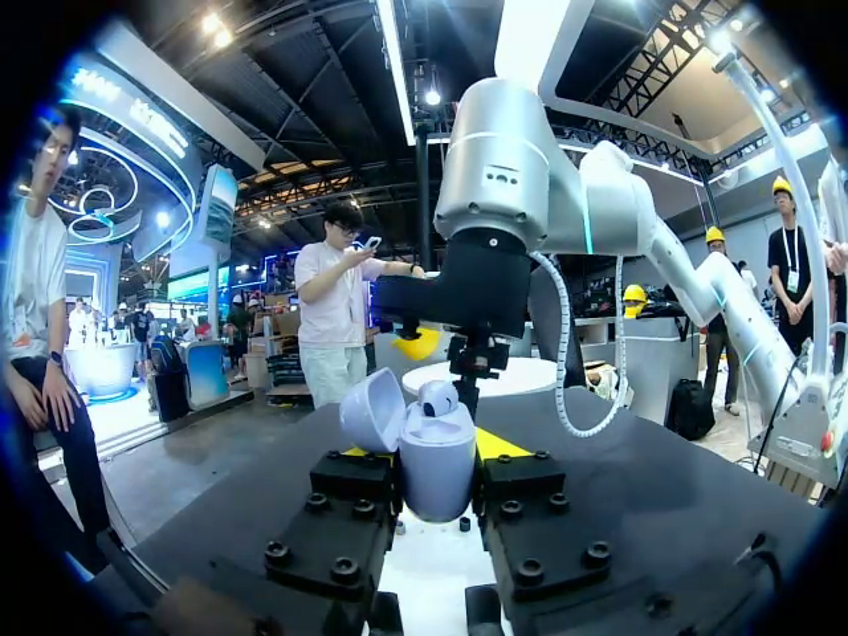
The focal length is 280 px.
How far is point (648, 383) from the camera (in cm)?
153.1
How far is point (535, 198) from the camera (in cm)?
18.7
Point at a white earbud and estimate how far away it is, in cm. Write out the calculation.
Location: (437, 394)
Edges: (419, 398), (457, 398)
Span in pixels = 457 - 419 = 38 px
Actual span: about 1.4 cm
Depth = focal length * actual span / span in pixels = 280 * 1.4 / 38 = 10.3 cm
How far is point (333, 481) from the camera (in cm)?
7.1
